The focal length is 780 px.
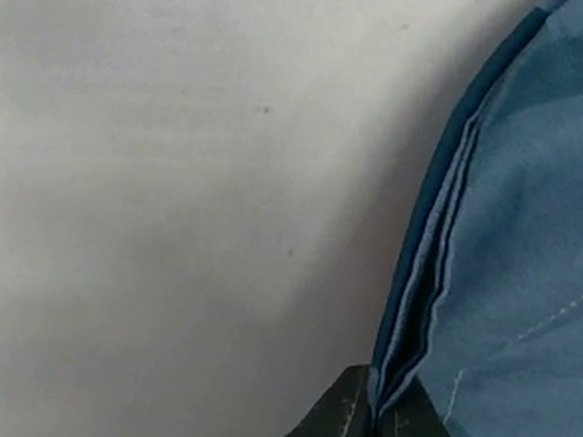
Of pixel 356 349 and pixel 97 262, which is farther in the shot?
pixel 356 349

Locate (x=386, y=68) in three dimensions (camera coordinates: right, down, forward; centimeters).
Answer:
(1.7, -2.6, 13.9)

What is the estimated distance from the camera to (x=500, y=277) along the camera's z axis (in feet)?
0.492

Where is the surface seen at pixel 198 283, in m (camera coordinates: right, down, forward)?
(-0.016, 0.012, 0.140)

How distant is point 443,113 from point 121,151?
0.058 m

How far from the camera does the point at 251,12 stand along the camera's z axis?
5.11 inches

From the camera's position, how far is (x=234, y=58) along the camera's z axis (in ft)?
0.430

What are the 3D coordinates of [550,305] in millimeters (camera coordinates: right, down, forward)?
(53, 18, 153)

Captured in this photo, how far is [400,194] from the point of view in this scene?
147mm

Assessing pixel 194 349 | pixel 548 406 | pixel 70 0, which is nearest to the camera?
pixel 70 0

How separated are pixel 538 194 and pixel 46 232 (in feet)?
0.295

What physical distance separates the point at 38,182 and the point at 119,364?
3.4 centimetres

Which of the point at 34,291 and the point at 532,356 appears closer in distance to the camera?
the point at 34,291

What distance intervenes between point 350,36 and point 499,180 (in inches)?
1.56

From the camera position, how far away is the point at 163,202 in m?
0.134

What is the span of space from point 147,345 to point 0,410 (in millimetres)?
26

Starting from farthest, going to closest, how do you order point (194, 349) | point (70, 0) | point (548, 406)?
1. point (548, 406)
2. point (194, 349)
3. point (70, 0)

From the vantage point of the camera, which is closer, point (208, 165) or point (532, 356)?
point (208, 165)

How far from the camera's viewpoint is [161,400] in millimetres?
144

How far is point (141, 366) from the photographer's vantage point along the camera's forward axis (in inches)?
5.55

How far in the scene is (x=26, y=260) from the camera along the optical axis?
130 mm

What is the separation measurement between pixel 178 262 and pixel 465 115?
0.193ft

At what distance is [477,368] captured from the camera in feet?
0.515
